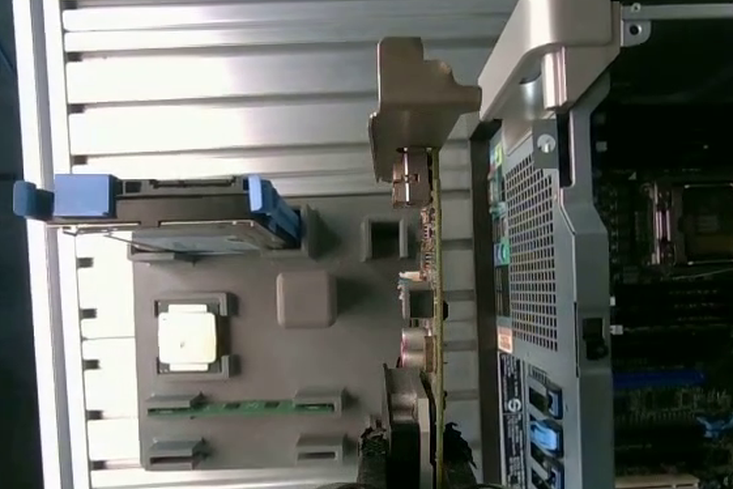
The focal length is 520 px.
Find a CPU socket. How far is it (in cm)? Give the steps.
Location: (707, 216)
Edges: (703, 177), (710, 267)
Span in the image = √((710 − 703)² + (267 − 177)²) = 90 px
True span ≈ 6.9 cm
Depth = focal length × true span ÷ span in the image = 520 × 6.9 ÷ 90 = 39.9 cm
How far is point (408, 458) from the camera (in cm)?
13.6
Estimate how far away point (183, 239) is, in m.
0.303
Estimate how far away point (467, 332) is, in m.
0.408
